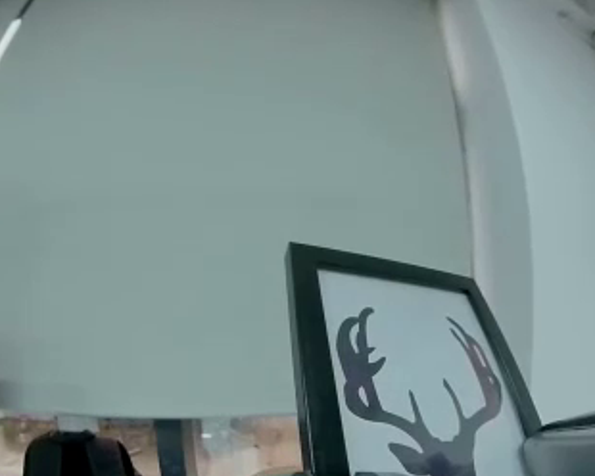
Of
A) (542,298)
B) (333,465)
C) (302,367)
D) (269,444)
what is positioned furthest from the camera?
(269,444)

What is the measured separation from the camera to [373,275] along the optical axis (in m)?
0.168

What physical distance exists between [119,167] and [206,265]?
0.352 meters

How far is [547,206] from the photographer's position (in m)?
0.655

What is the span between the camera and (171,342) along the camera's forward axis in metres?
0.623

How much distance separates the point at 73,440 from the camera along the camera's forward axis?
0.488m

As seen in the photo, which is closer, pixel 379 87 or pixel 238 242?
pixel 238 242

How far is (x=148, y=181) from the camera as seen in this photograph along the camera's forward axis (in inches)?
28.63

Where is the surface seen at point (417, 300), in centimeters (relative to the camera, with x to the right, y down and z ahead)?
(7.3, 3.5, 16.4)

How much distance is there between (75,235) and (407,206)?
881 mm

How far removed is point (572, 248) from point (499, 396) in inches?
32.12

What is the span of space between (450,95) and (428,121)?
195mm

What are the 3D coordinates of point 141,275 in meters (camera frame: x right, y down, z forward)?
(-0.372, 0.072, 0.658)

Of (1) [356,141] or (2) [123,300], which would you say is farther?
(1) [356,141]

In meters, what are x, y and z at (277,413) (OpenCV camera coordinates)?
(-0.058, 0.415, 0.607)

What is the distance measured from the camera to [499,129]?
0.799m

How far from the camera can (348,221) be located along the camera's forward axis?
2.551 feet

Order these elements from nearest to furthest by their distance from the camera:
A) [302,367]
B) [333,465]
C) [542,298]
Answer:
[333,465] < [302,367] < [542,298]

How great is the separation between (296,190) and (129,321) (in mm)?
519

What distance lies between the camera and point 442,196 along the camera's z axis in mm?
858

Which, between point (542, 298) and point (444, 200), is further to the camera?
point (444, 200)

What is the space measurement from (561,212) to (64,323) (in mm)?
1331

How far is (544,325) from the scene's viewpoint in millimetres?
565
